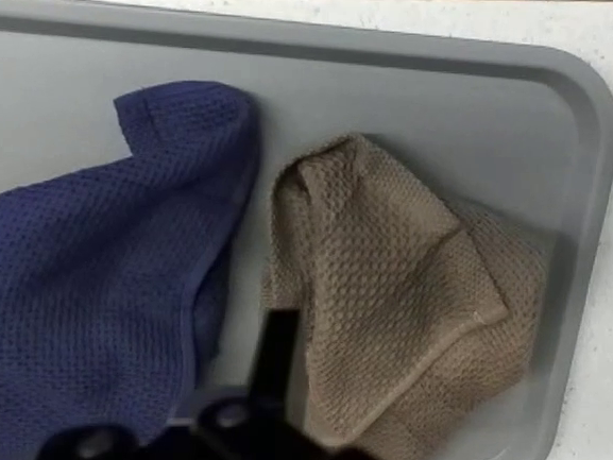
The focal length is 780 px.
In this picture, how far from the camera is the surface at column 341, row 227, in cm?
40.0 cm
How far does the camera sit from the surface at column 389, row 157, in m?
0.415 m
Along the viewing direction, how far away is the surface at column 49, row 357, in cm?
41.3 cm
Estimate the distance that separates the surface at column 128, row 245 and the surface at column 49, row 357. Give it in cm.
7.0 cm
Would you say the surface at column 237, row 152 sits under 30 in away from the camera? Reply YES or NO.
YES
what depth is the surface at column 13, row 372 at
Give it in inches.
16.3 in
